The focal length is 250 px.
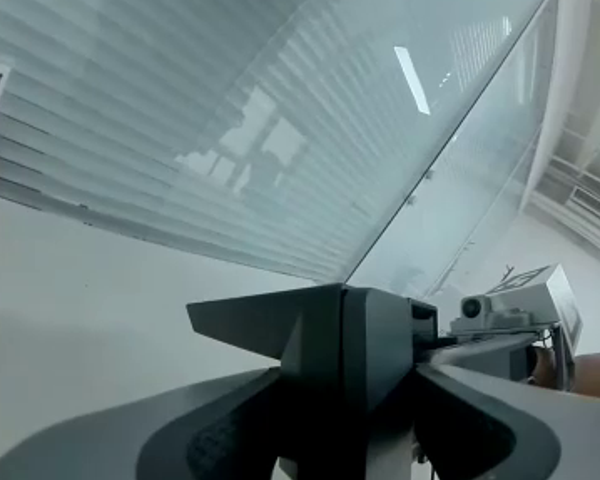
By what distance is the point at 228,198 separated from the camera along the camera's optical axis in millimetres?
405

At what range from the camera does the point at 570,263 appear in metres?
1.997

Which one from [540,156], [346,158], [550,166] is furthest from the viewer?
[550,166]

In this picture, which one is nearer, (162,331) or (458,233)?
(162,331)

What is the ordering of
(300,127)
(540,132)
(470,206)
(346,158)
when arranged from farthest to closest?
(540,132) > (470,206) > (346,158) > (300,127)

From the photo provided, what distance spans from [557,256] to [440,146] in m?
3.144

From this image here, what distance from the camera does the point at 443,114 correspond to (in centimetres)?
55.8

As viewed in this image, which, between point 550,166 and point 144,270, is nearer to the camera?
point 144,270

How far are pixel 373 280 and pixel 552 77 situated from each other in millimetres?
1581

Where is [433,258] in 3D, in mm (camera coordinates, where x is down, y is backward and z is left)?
(93, -1144, -666)

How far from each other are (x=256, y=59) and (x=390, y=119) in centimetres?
30.8

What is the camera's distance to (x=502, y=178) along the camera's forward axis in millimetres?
1171

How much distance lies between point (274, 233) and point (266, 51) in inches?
12.28

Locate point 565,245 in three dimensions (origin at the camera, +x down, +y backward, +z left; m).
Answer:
(0.051, -2.070, -3.243)

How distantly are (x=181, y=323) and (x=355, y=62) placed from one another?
459 millimetres

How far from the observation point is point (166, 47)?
24.3cm

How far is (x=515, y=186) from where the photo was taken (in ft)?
5.104

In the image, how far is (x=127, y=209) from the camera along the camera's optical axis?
326mm

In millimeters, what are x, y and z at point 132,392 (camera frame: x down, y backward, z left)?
(121, -177, 142)

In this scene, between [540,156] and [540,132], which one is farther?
[540,156]

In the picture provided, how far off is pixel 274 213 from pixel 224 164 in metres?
0.136

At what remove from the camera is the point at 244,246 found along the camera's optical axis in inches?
18.76

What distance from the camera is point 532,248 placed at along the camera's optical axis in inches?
91.44
